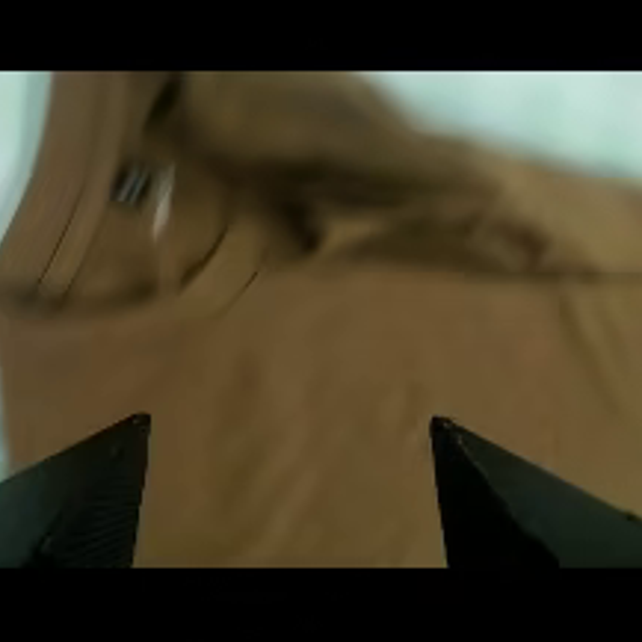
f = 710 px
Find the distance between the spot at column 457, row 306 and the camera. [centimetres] About 40.8 cm
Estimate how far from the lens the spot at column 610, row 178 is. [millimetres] About 475 mm
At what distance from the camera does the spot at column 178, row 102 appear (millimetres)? About 304 mm
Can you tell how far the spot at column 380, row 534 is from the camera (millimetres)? About 388 mm
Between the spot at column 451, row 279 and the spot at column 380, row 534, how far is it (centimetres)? About 14.7 cm
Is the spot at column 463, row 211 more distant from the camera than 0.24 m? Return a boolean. True
